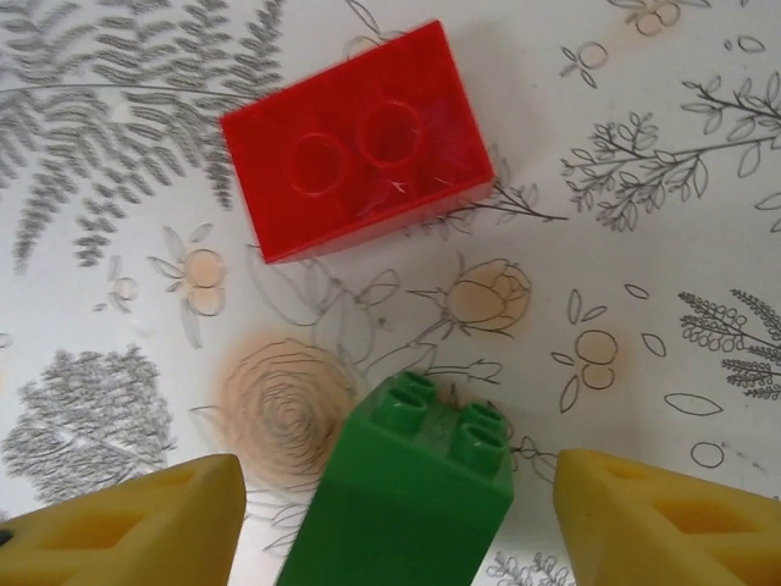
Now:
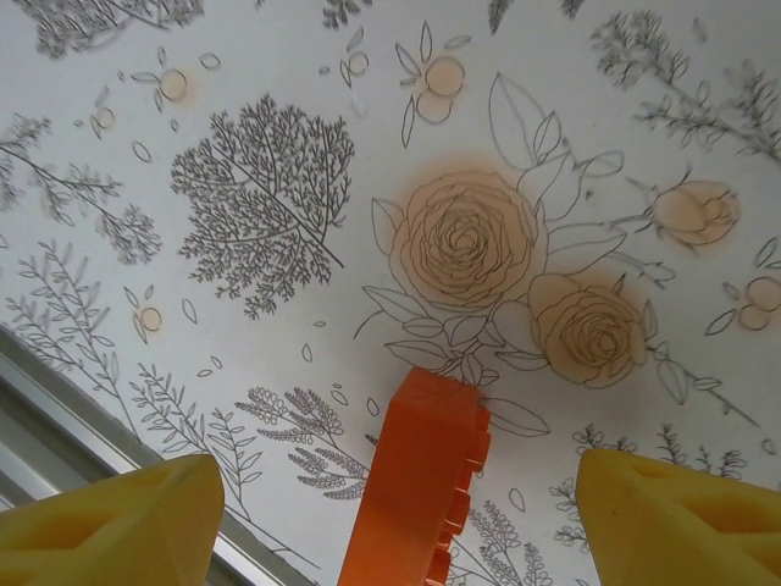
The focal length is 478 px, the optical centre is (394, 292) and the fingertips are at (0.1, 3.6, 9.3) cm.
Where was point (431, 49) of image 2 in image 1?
[184, 248]
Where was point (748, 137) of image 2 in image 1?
[498, 205]
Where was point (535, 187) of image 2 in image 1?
[329, 336]
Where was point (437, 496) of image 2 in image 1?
out of view
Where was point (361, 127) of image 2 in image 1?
[153, 345]
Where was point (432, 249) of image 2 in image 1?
[265, 436]
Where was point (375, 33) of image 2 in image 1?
[130, 255]
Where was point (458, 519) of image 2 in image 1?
out of view
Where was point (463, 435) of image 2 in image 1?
out of view
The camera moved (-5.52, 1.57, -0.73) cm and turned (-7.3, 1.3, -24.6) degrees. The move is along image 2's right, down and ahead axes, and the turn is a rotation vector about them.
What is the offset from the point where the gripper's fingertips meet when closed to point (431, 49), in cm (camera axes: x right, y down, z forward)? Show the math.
In image 1: (184, 248)
Lens distortion: small
Corrected for the turn = (184, 248) rotated by (7.3, -1.3, 24.6) degrees = (217, 96)
Disparity in x = 217 − 431 = -214 px
Pixels from centre = 217 − 394 = -177 px
Depth = (focal length × move right − pixels from centre × move ahead) / disparity = (478 × (-5.52) − (-177) × (-0.73)) / (-214) = (-2638.56 − 129.21) / (-214) = -2767.77 / (-214) = 12.9 cm
Right of the camera = (x − centre x) × depth / focal length = (431 − 394) × 12.9 / 478 = 1.0 cm
Down from the camera = (y − centre y) × depth / focal length = (49 − 292) × 12.9 / 478 = -6.6 cm
From the fingertips = (right, down, depth) − fingertips = (1.0, -6.6, 12.9) − (0.1, 3.6, 9.3) = (0.9, -10.2, 3.6) cm
Is that point where the fingertips would close? no
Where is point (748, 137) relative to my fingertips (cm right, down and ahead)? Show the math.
In image 1: (498, 205)
Lens distortion: small
Corrected for the turn = (498, 205) rotated by (7.3, -1.3, 24.6) degrees = (530, 194)
Disparity in x = 530 − 748 = -218 px
Pixels from centre = 530 − 394 = 136 px
Depth = (focal length × move right − pixels from centre × move ahead) / disparity = (478 × (-5.52) − 136 × (-0.73)) / (-218) = (-2638.56 − (-99.28)) / (-218) = -2539.28 / (-218) = 11.6 cm
Right of the camera ≈ 8.7 cm
Down from the camera ≈ -3.9 cm
From the fingertips = (right, down, depth) − fingertips = (8.7, -3.9, 11.6) − (0.1, 3.6, 9.3) = (8.6, -7.5, 2.3) cm
Is that point where the fingertips would close? no
